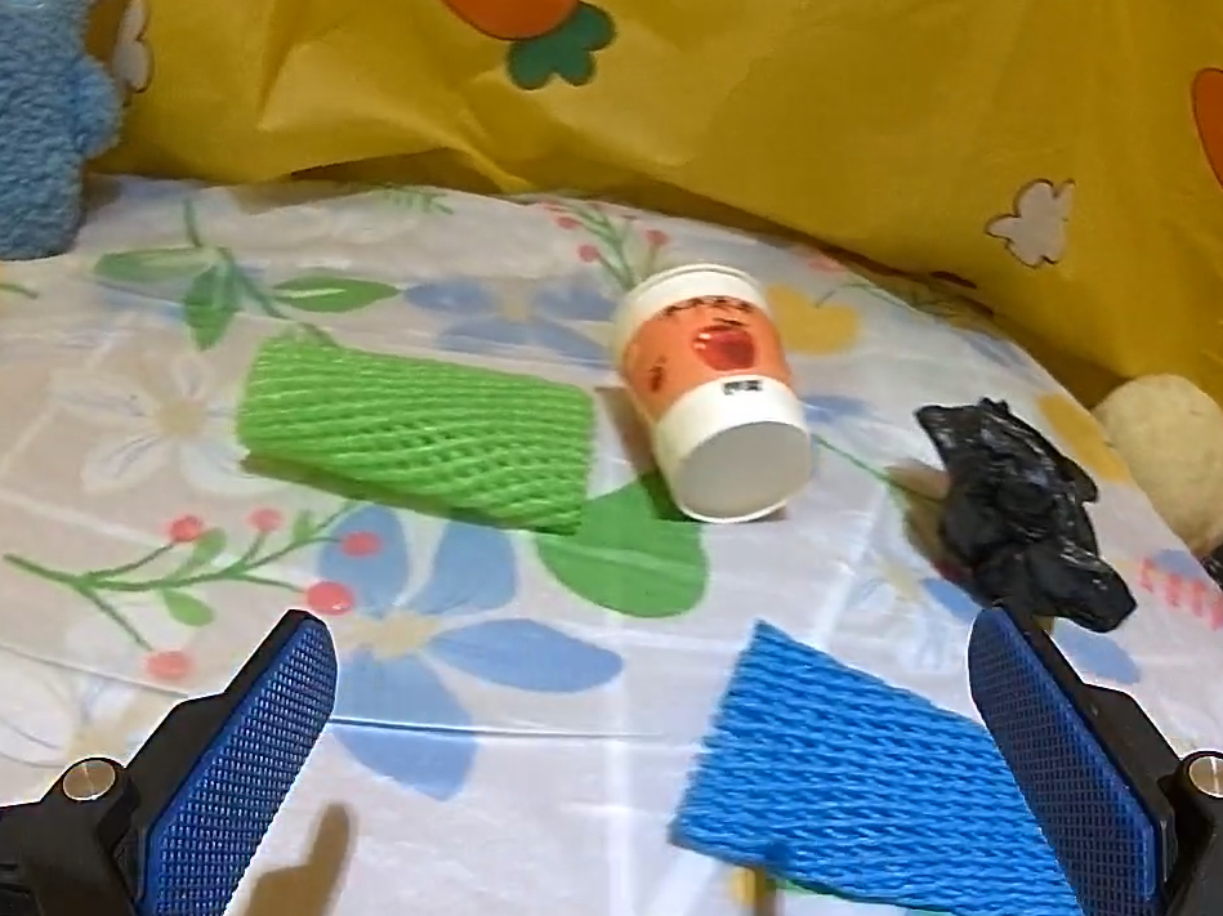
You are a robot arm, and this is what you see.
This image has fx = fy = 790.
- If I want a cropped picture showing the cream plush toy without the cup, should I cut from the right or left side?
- left
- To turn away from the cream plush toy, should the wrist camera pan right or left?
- left
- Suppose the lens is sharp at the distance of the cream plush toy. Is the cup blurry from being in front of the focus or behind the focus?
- in front of the focus
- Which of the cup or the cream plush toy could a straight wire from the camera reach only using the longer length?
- the cream plush toy
